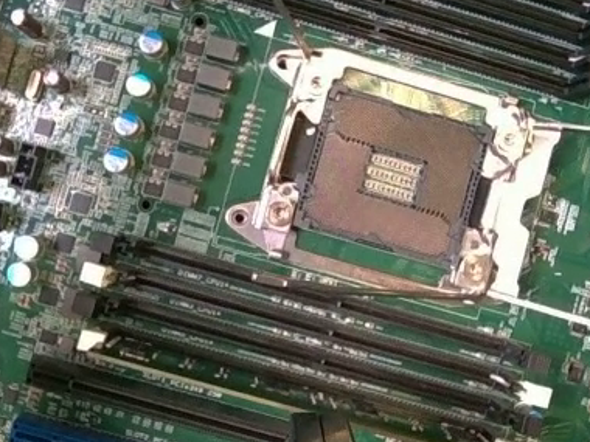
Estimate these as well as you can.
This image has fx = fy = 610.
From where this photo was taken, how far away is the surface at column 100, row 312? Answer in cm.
19.7
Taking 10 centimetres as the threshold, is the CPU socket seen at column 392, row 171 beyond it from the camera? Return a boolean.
True
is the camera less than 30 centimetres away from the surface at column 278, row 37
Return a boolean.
True
